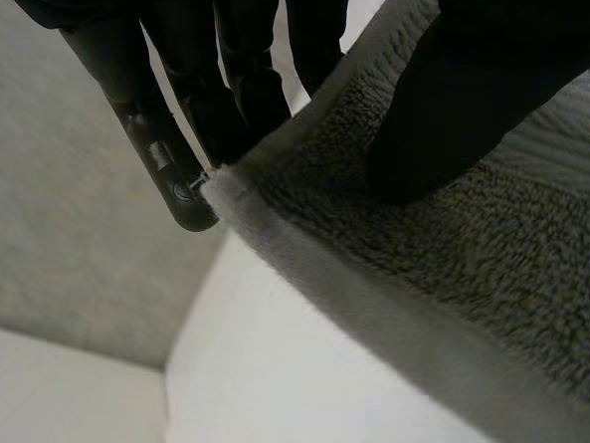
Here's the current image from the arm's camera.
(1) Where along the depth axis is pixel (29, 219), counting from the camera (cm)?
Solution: 57.2 centimetres
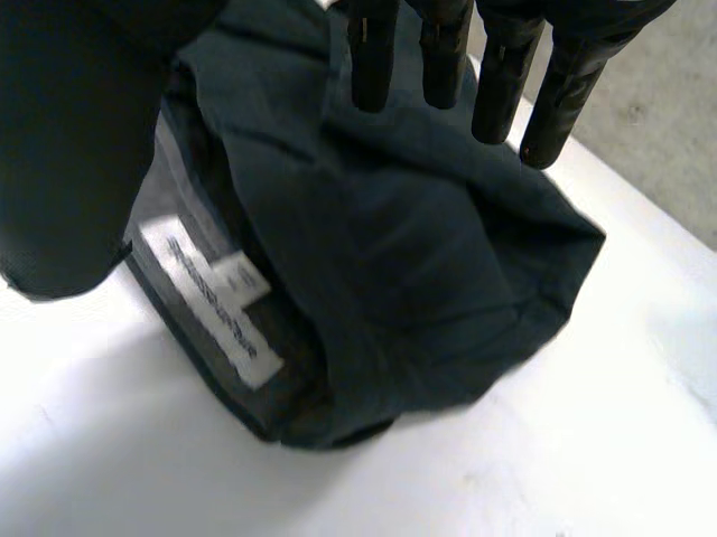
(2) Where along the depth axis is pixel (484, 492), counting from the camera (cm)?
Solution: 17.8 centimetres
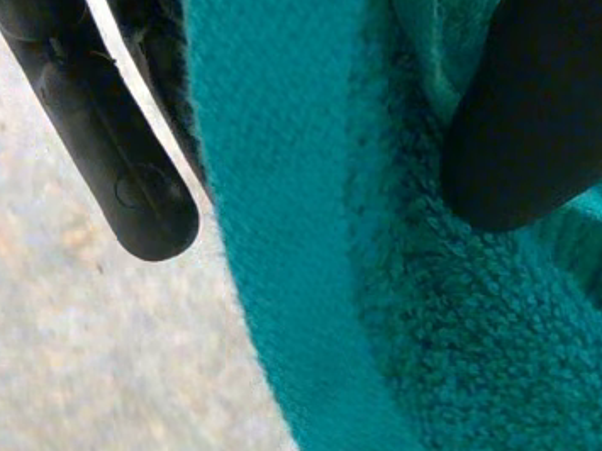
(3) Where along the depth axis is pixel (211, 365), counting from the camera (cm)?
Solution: 58.5 centimetres
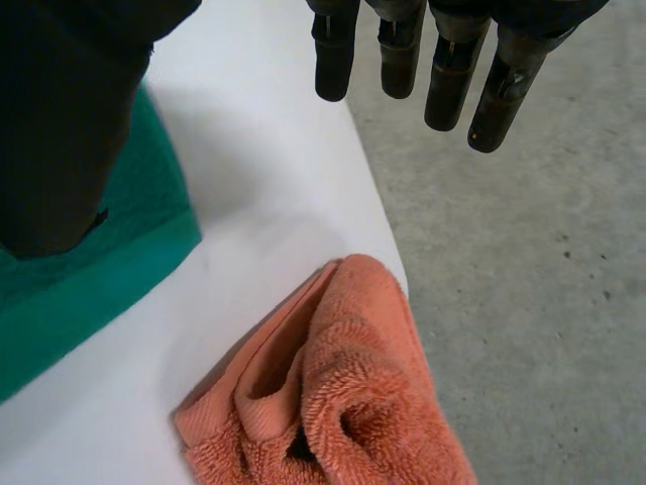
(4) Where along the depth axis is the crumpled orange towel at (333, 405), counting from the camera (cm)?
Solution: 14.7 centimetres
